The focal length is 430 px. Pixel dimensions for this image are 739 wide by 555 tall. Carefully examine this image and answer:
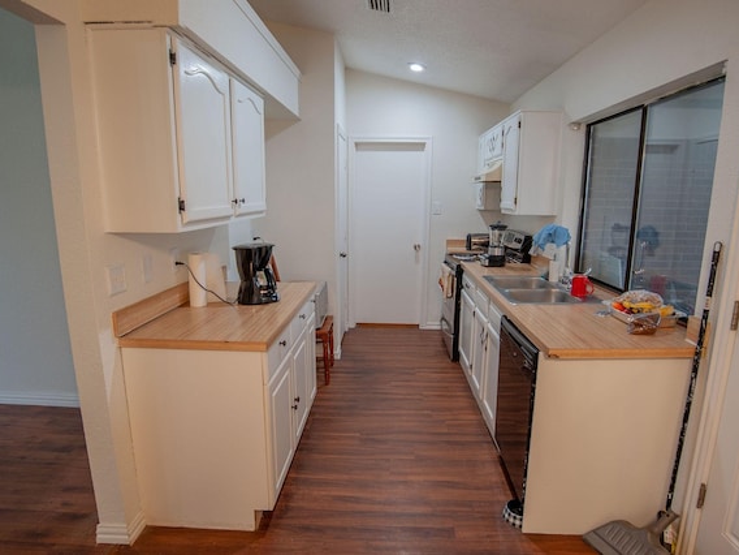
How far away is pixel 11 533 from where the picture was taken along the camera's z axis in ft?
6.38

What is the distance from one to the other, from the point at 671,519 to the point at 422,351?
2586mm

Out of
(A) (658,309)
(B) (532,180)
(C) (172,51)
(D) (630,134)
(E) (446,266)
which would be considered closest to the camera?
(C) (172,51)

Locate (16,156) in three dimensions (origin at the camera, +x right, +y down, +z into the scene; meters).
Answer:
(-2.19, -0.75, 2.72)

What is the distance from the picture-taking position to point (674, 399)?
1770 millimetres

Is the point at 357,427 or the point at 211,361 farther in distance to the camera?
the point at 357,427

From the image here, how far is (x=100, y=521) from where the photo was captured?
1.90m

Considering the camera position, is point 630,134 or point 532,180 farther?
point 532,180

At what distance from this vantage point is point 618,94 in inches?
93.1

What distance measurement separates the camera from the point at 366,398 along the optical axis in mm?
3250

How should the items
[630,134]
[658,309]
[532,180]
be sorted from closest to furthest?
[658,309] → [630,134] → [532,180]

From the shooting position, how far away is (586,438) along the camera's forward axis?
183cm

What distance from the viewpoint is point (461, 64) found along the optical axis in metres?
3.52

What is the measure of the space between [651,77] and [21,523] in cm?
362

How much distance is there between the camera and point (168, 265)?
2227 millimetres

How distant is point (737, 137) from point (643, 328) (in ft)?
2.66

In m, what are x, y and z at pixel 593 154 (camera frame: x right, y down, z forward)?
(1.55, -0.85, 2.97)

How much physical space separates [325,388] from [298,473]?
1.05 m

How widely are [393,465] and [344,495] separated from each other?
1.19 ft

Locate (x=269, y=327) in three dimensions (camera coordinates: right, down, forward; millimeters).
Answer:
(-455, 230, 1991)

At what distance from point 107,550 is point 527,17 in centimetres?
334

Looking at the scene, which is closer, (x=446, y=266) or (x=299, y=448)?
(x=299, y=448)

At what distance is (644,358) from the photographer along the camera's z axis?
5.73ft
